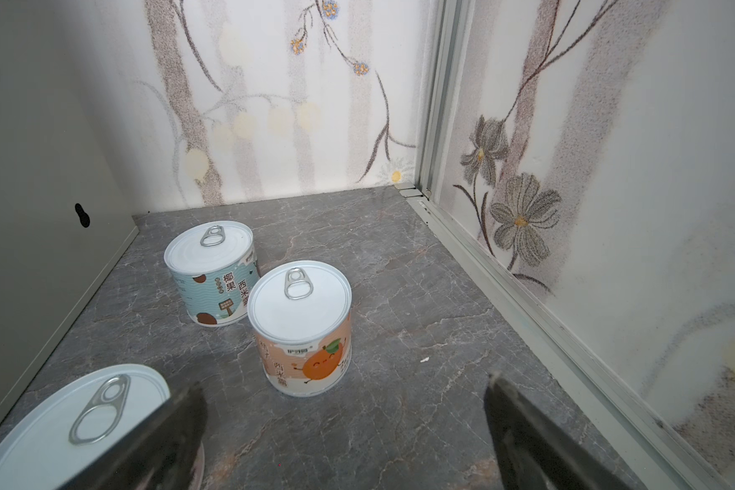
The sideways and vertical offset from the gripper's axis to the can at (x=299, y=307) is 3 cm to the left and 5 cm down.
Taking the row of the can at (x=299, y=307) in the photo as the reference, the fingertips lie below it.
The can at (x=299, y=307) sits 11 cm from the gripper's fingertips.
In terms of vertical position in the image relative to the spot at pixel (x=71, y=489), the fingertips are further up.
